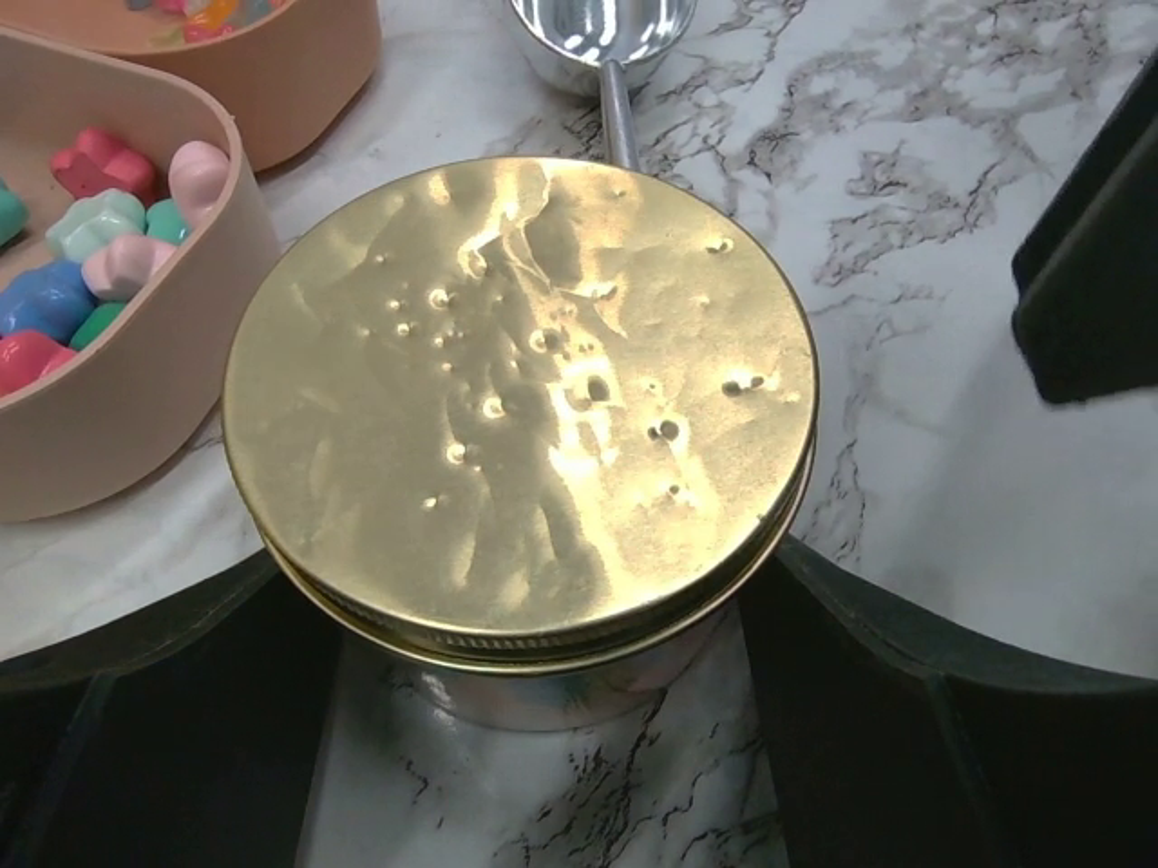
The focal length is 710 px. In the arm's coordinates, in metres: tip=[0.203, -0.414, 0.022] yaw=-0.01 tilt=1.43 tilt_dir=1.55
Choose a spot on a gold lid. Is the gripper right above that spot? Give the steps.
Gold lid: at (520, 384)
Where the gripper would land: (553, 532)
Offset right in the image ≈ -0.007 m
Offset up in the image ≈ -0.007 m (as if seen from straight overhead; perspective puts the point's pixel above the landing spot)
Image right, in the arm's axes = (cos(yaw), sin(yaw)) = (cos(-0.01), sin(-0.01)) = (1.000, -0.010)
Image up, in the arm's axes = (-sin(yaw), cos(yaw)) = (0.010, 1.000)
Move = offset right × image right + offset up × image up = -0.007 × (1.000, -0.010) + (-0.007) × (0.010, 1.000) = (-0.007, -0.007) m
Goal = tip + move = (0.203, -0.414) + (-0.007, -0.007) = (0.196, -0.421) m
Distance to move = √((-0.007)² + (-0.007)²) = 0.010 m
Lined up (within 0.02 m)? 0.010 < 0.02, so yes
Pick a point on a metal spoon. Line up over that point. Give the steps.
Metal spoon: at (588, 46)
Where the gripper would land: (553, 532)
Offset right in the image ≈ 0.006 m
Offset up in the image ≈ 0.158 m
Image right, in the arm's axes = (cos(yaw), sin(yaw)) = (cos(-0.01), sin(-0.01)) = (1.000, -0.010)
Image up, in the arm's axes = (-sin(yaw), cos(yaw)) = (0.010, 1.000)
Move = offset right × image right + offset up × image up = 0.006 × (1.000, -0.010) + 0.158 × (0.010, 1.000) = (0.008, 0.158) m
Goal = tip + move = (0.203, -0.414) + (0.008, 0.158) = (0.211, -0.256) m
Distance to move = √(0.008² + 0.158²) = 0.158 m
Lined up before the move (within 0.02 m)? 0.158 ≥ 0.02, so no
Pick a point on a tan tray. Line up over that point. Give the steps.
Tan tray: at (94, 425)
Where the gripper would land: (553, 532)
Offset right in the image ≈ -0.087 m
Offset up in the image ≈ 0.009 m
Image right, in the arm's axes = (cos(yaw), sin(yaw)) = (cos(-0.01), sin(-0.01)) = (1.000, -0.010)
Image up, in the arm's axes = (-sin(yaw), cos(yaw)) = (0.010, 1.000)
Move = offset right × image right + offset up × image up = -0.087 × (1.000, -0.010) + 0.009 × (0.010, 1.000) = (-0.087, 0.010) m
Goal = tip + move = (0.203, -0.414) + (-0.087, 0.010) = (0.116, -0.404) m
Distance to move = √((-0.087)² + 0.010²) = 0.088 m
Lined up before the move (within 0.02 m)? 0.088 ≥ 0.02, so no
